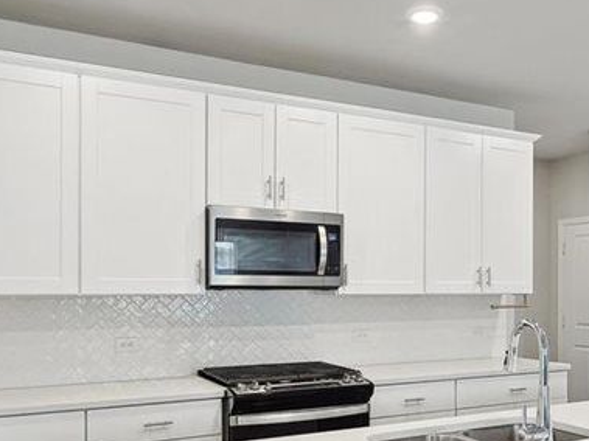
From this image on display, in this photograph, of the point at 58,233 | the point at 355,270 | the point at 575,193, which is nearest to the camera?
the point at 58,233

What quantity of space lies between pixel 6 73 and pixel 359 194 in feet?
6.11

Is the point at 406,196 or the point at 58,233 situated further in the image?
the point at 406,196

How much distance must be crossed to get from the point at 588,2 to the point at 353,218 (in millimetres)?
1635

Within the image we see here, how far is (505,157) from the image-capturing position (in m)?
4.51

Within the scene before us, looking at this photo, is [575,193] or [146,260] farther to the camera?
[575,193]

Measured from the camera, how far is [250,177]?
3.75m

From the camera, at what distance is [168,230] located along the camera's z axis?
354cm

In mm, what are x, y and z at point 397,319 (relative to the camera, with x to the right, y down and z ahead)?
(682, 652, 4435)

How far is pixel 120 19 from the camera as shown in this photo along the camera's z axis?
11.7 ft

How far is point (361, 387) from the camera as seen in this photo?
344 cm

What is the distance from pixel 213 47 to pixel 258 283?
1313 mm

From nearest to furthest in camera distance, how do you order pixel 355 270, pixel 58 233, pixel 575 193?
pixel 58 233 → pixel 355 270 → pixel 575 193

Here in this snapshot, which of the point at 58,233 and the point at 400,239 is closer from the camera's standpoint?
the point at 58,233

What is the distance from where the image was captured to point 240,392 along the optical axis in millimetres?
3214

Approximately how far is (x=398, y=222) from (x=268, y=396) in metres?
1.41

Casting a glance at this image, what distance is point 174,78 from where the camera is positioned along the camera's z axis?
3694 millimetres

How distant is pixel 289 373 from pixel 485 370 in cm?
126

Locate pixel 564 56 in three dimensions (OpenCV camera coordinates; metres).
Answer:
(1.54, -0.92, 3.89)

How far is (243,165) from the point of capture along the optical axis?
3736 millimetres

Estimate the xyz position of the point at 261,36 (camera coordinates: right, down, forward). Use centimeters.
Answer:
(-15, -94, 373)

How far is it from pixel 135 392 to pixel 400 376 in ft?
4.74

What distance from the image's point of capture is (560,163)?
6733 millimetres
